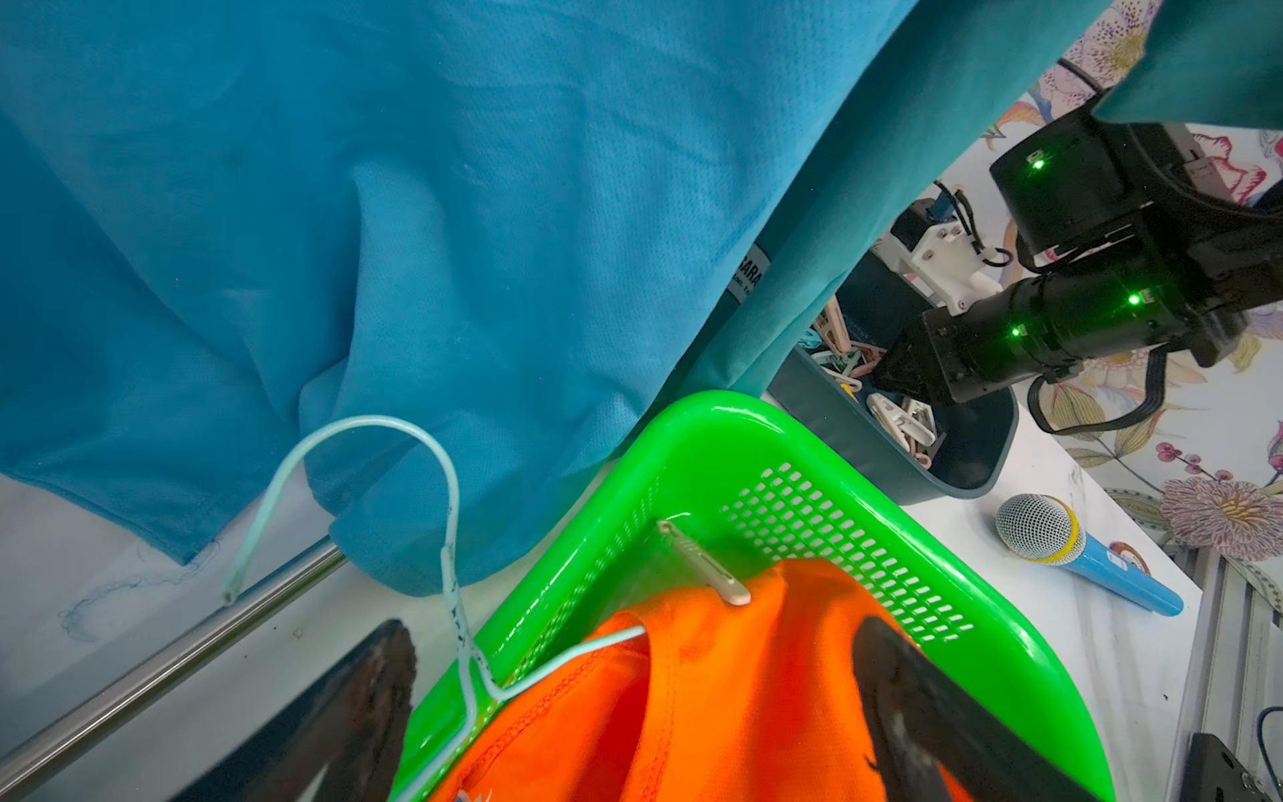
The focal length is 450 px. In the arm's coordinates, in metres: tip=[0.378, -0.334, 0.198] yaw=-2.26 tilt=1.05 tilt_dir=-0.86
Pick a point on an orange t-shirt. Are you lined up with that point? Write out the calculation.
Orange t-shirt: pixel (749, 694)
Spot straight below the gripper: (566, 664)
Error right in the picture: about 0.097 m
Error up in the picture: about -0.009 m
Picture right, in the arm's axes = (cos(yaw), sin(yaw)) = (cos(-2.26), sin(-2.26)) = (-0.636, -0.772)
Picture up, in the arm's axes = (-sin(yaw), cos(yaw)) = (0.772, -0.636)
Move = error right * picture right + error up * picture up = 0.097 * (-0.636, -0.772) + (-0.009) * (0.772, -0.636) = (-0.069, -0.069) m
Target = tip + move = (0.378, -0.334) + (-0.069, -0.069) = (0.309, -0.403) m
Distance to move = sqrt((-0.069)^2 + (-0.069)^2) = 0.098 m
Lined up (within 0.02 m)? 0.098 >= 0.02, so no
